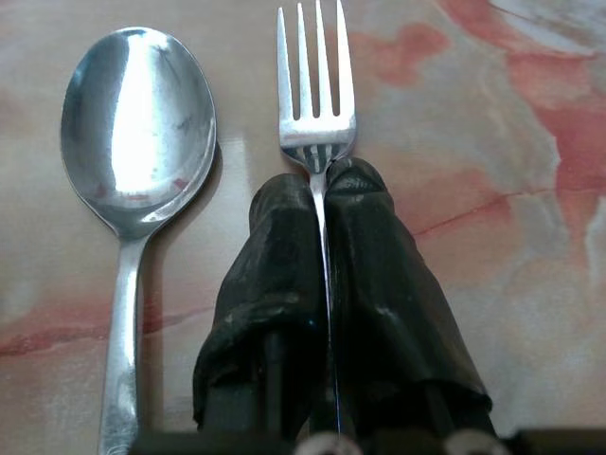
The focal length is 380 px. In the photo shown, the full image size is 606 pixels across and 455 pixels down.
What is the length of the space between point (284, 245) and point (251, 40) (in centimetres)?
9.8

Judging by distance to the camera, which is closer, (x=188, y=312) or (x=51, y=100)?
(x=188, y=312)

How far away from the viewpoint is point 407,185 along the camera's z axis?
0.113 m

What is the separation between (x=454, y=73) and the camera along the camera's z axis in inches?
5.34

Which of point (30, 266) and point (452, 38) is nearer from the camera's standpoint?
point (30, 266)

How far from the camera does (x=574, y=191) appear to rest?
0.115 m

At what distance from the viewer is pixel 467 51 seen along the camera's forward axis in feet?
0.462

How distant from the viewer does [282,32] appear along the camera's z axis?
0.134m

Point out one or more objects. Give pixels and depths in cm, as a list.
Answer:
- fork (317, 135): 11.5 cm
- spoon (133, 152): 10.9 cm

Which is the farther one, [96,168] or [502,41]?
[502,41]

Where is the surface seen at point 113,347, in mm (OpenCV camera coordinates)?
(-42, 27, 85)

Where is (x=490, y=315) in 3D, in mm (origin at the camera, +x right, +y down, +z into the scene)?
(49, 23, 96)

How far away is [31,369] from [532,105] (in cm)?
16.7

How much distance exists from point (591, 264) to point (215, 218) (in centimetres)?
10.5

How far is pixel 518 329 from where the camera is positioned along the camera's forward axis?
9.5 cm

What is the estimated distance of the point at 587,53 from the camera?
143mm

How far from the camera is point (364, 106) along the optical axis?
0.124 meters

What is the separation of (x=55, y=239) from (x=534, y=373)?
12.7 centimetres
